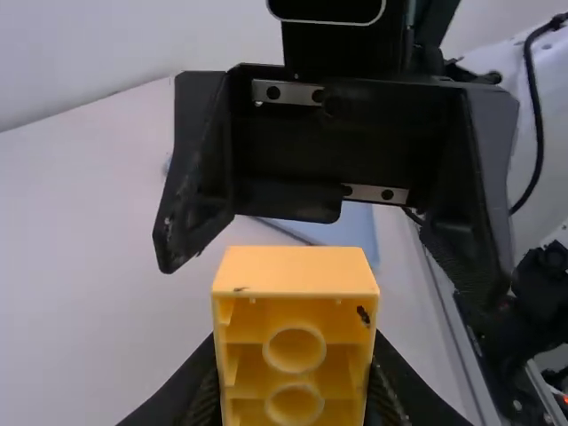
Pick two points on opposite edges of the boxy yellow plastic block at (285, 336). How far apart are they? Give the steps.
Actual size ≈ 3.0 cm
Edges: (215, 336), (374, 336)
Size in the image = 374 − 215 = 159 px
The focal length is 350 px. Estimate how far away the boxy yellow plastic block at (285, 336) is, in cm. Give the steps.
Distance from the camera = focal length × actual size / size in the image = 350 × 3.0 / 159 = 6.6 cm
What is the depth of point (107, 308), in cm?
31.9
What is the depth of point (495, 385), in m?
0.427
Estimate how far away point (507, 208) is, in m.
0.093
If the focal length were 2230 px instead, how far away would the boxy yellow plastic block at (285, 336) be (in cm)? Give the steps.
Distance from the camera = focal length × actual size / size in the image = 2230 × 3.0 / 159 = 42.1 cm
